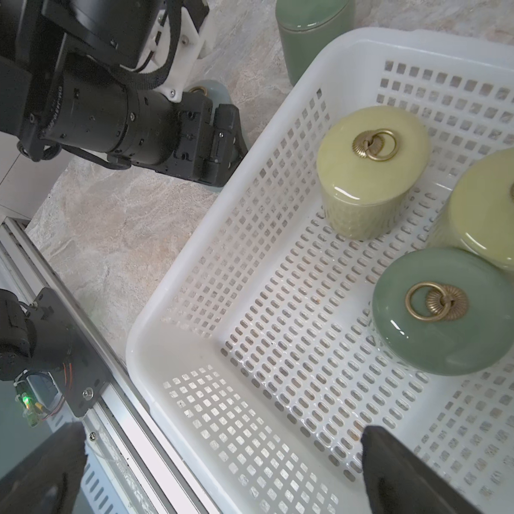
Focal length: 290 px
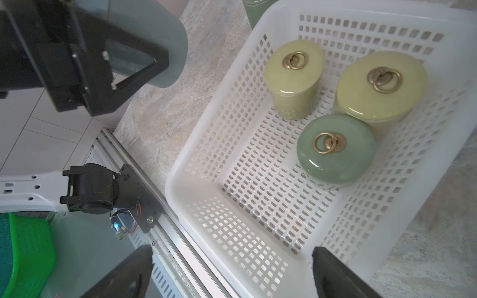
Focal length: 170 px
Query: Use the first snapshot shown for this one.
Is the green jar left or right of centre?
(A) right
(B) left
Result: A
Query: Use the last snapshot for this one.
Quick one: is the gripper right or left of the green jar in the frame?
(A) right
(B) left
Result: B
